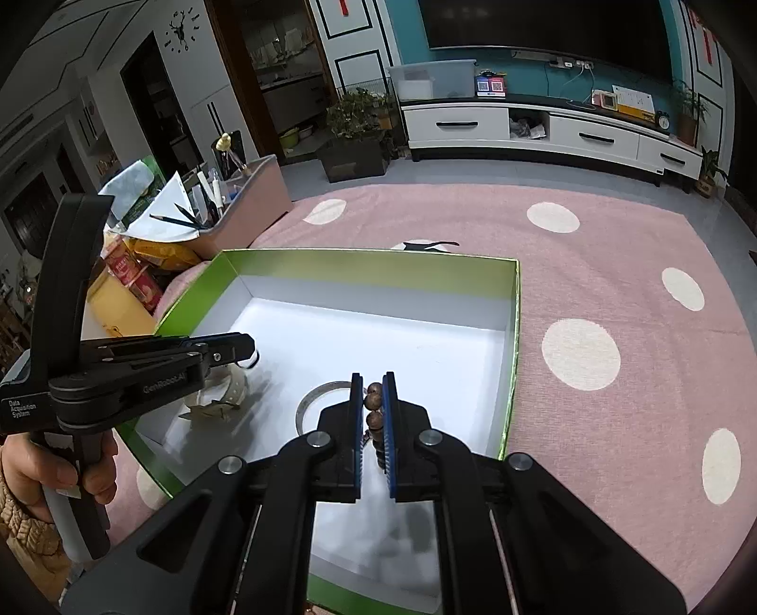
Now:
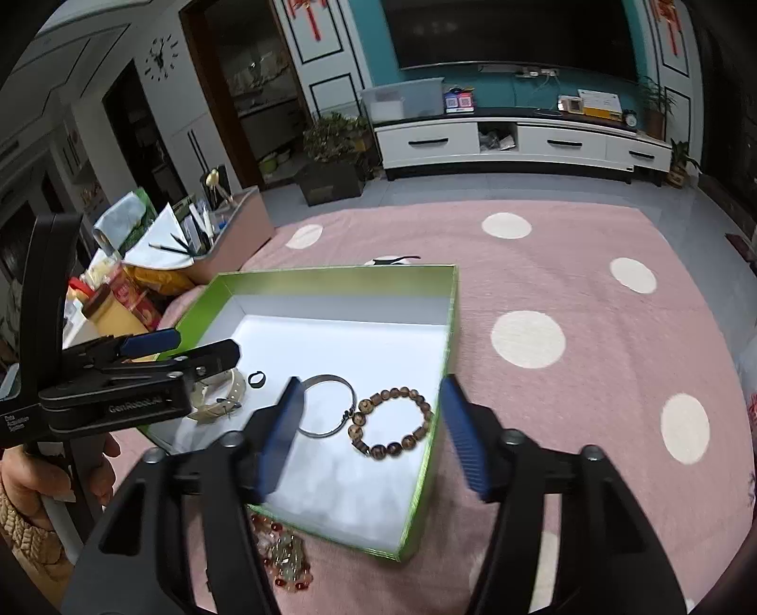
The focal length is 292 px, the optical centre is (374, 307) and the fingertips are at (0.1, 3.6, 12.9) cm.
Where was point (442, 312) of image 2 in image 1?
[497, 316]
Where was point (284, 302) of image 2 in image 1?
[300, 287]
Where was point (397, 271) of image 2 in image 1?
[442, 261]
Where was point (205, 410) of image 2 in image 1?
[199, 411]
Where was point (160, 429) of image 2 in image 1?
[150, 429]
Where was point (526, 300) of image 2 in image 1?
[579, 307]
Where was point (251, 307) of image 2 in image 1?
[261, 290]
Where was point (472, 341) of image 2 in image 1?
[522, 352]
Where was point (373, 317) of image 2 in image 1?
[404, 312]
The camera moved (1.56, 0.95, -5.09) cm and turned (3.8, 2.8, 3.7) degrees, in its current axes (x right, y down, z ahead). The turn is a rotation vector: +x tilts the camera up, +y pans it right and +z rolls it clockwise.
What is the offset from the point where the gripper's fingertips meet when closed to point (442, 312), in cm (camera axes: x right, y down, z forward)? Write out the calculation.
Match in image 1: (497, 316)
Lens distortion: too large to triangulate
Depth by eye ~ 26.1 cm
Right of the camera = (x - centre x) * depth / focal length = (442 - 374) * 26.1 / 292 = 6.1 cm
Down from the camera = (y - centre y) * depth / focal length = (312 - 307) * 26.1 / 292 = 0.4 cm
Offset = (right, down, depth) - fingertips = (6.1, 0.4, 26.1) - (0.1, 3.6, 12.9) = (6.0, -3.2, 13.2) cm
If I closed now, would that point be between the fingertips? no
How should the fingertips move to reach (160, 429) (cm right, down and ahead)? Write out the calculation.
Match in image 1: (150, 429)
Lens distortion: too large to triangulate
Depth by eye ~ 22.7 cm
Right of the camera ~ -22.7 cm
Down from the camera ~ 13.0 cm
Offset = (right, down, depth) - fingertips = (-22.7, 13.0, 22.7) - (0.1, 3.6, 12.9) = (-22.8, 9.4, 9.8) cm
If I closed now, would that point be between the fingertips? no
